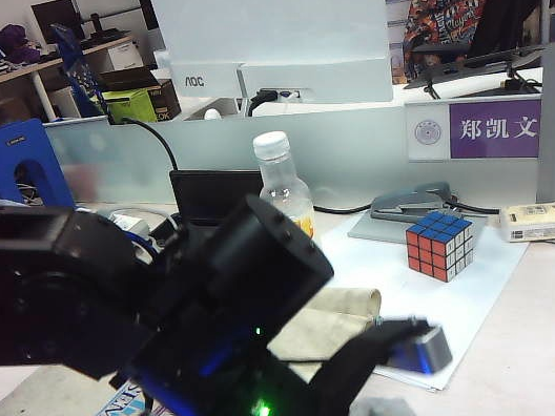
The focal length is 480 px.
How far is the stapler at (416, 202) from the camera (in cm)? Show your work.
True span ≈ 12.1 cm
Opposite edges: (371, 214), (450, 195)
Span in pixels = √((450 - 371)² + (214 - 195)²) = 81 px
Distance from the camera = focal length × true span / span in pixels = 480 × 12.1 / 81 = 71.7 cm
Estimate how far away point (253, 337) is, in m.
0.236
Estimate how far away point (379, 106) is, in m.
0.713
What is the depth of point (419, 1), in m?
2.694
